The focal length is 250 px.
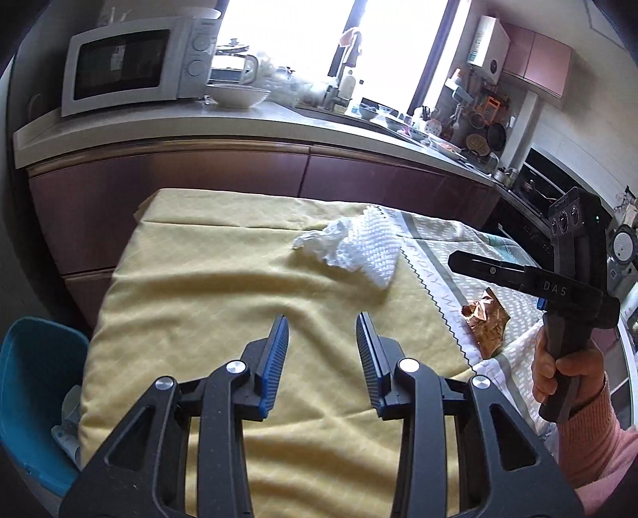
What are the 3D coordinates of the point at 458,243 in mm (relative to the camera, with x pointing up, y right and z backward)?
(31, 282, -449)

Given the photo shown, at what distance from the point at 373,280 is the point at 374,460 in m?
0.183

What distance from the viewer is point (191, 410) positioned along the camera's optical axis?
63 mm

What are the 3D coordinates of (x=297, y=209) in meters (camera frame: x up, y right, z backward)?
(0.071, -0.035, -0.357)

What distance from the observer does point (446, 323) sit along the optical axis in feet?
0.869

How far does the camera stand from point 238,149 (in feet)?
1.558

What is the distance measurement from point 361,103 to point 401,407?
1409mm

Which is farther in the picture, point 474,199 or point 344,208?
point 474,199

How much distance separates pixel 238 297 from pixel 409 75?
1771 millimetres

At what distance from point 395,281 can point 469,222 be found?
147.8cm

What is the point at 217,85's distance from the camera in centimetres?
49.3

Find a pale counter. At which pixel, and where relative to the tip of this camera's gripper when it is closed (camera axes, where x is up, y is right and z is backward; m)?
(279, 120), offset (0.349, -0.094, -0.360)

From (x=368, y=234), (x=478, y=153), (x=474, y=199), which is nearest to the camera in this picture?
(x=368, y=234)

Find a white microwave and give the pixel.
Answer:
(132, 72)

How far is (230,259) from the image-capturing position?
0.239 metres

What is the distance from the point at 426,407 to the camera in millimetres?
58

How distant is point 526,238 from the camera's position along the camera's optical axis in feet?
3.850

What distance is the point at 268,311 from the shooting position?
20.9 cm

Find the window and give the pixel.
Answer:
(399, 52)
